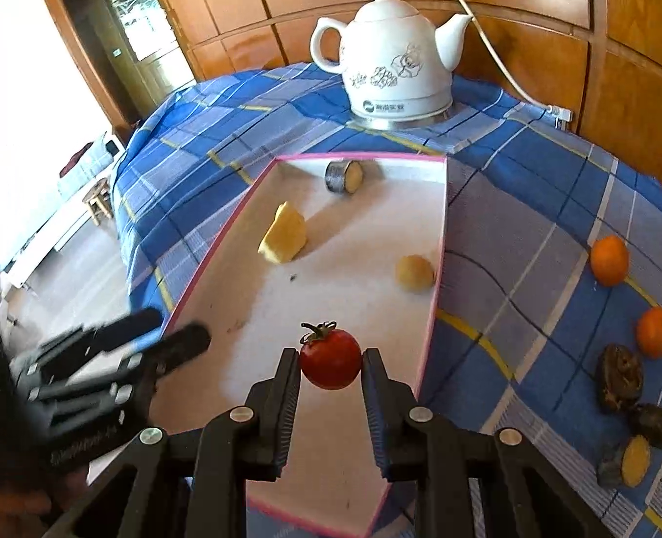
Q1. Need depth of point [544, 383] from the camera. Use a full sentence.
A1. Relative to the camera, point [544, 383] sits at a depth of 152 millimeters.

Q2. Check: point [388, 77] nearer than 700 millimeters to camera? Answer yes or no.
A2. yes

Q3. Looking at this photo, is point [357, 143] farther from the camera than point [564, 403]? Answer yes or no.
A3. yes

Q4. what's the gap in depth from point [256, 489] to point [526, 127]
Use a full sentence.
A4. How much farther point [526, 127] is than point [256, 489] from the camera: 155 millimeters.

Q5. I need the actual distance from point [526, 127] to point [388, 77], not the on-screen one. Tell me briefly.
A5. Straight-line distance, point [526, 127] to point [388, 77]: 194 millimeters.

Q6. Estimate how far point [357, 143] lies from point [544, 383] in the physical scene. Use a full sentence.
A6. Point [357, 143] lies at a distance from point [544, 383] of about 321 millimeters.

